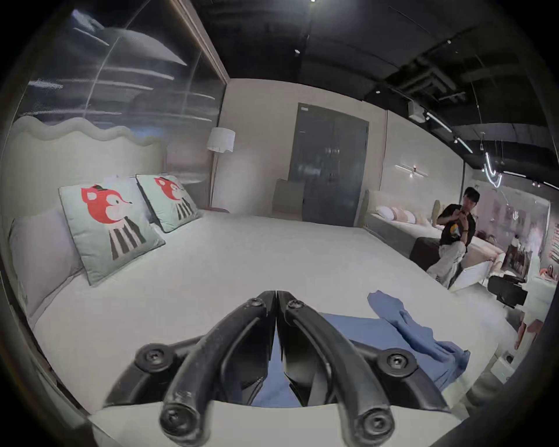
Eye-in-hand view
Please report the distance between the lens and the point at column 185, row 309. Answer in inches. 13.8 inches.
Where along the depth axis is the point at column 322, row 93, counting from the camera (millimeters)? 2412 millimeters.
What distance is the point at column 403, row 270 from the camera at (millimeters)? 699 millimeters.
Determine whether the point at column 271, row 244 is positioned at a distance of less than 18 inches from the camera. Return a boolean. False
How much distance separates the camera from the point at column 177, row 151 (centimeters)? 149.9 centimeters.
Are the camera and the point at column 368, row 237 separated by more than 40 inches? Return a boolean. True
